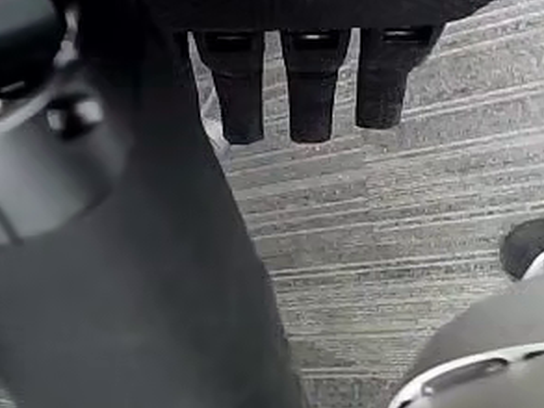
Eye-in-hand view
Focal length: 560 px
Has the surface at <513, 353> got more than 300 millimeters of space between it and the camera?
Nope
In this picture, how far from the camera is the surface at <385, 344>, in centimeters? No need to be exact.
Approx. 62 centimeters
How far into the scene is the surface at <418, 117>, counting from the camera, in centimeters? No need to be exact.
Approx. 60 centimeters
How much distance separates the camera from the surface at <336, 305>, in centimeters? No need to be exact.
Approx. 64 centimeters
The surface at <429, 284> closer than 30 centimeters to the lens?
Nope
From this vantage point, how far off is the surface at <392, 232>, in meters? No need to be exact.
Approx. 0.61 meters
